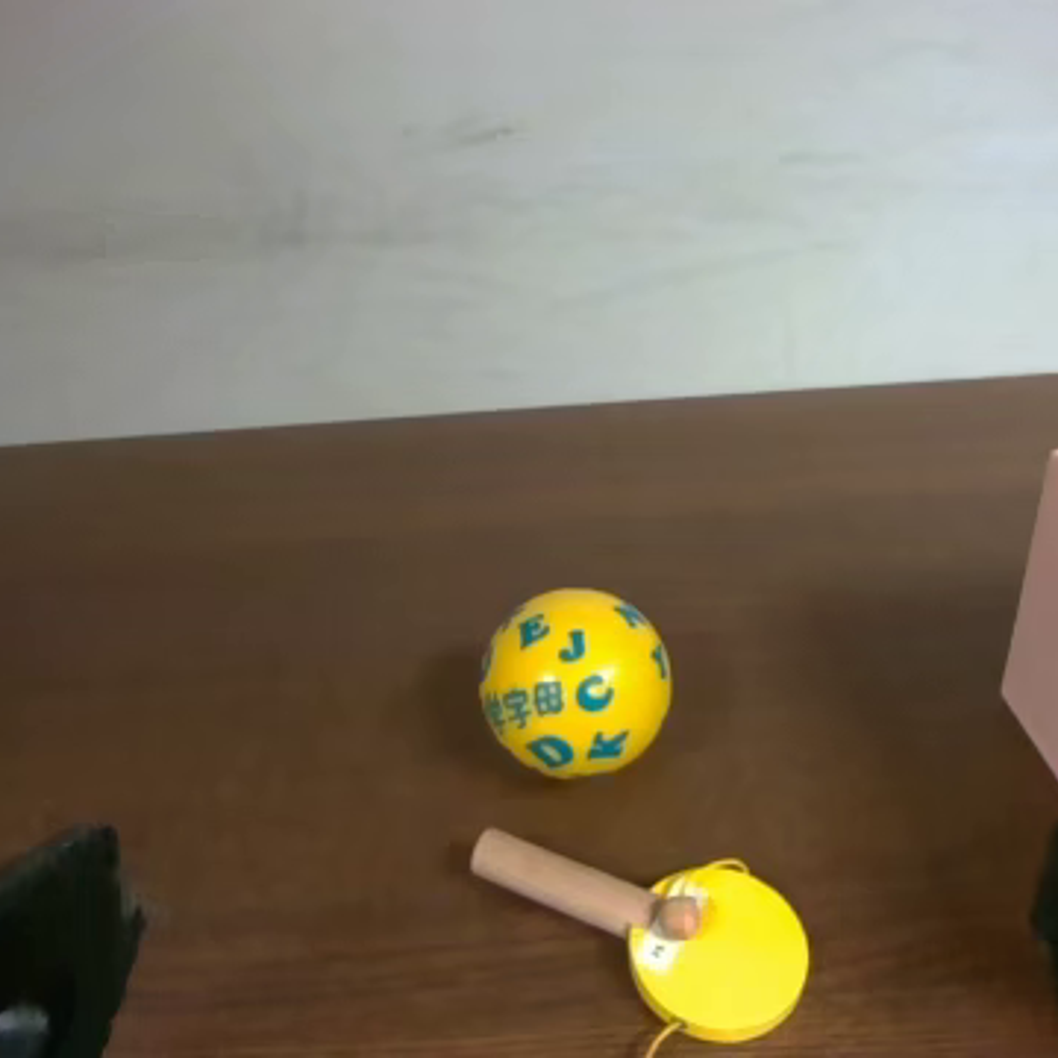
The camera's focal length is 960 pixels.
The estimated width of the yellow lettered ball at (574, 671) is 6.4 centimetres.
